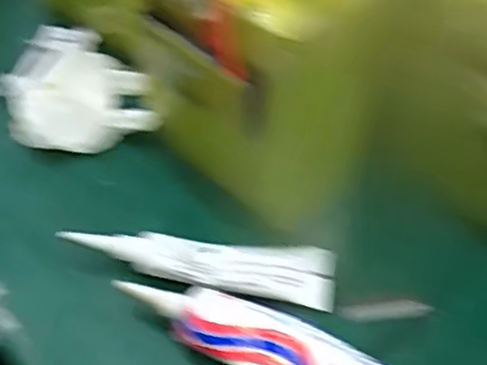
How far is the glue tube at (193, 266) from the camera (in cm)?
40.8
